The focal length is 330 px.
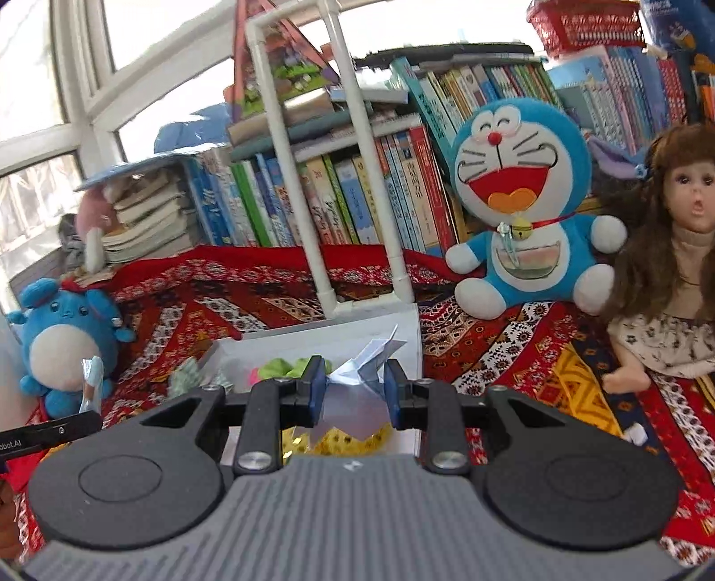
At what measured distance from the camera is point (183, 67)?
52.9cm

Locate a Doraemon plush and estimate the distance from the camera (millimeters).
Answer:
(519, 201), 303 millimeters

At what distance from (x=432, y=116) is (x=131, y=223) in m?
0.498

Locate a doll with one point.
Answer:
(670, 268)

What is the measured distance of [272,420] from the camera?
7.2 centimetres

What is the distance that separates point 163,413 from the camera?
72 millimetres

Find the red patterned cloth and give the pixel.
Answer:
[514,340]

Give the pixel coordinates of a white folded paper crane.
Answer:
(362, 376)

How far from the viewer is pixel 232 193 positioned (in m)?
0.445

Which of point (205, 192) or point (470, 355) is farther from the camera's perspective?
point (205, 192)

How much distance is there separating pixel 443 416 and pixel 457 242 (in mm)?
396

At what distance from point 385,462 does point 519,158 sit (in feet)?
1.044

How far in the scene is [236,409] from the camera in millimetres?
84

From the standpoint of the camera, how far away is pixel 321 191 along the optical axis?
0.455 meters

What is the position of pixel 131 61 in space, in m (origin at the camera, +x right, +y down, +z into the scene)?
(-0.513, -0.518, 0.510)

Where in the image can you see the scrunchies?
[277, 369]

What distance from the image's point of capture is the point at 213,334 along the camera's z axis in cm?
48.9

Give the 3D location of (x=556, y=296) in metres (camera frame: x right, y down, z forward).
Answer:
(0.225, 0.013, 0.319)

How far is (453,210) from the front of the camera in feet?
1.375

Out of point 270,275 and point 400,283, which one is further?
point 270,275

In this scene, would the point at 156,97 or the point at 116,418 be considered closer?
the point at 116,418

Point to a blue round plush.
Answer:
(67, 340)

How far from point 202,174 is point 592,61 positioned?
1.985ft
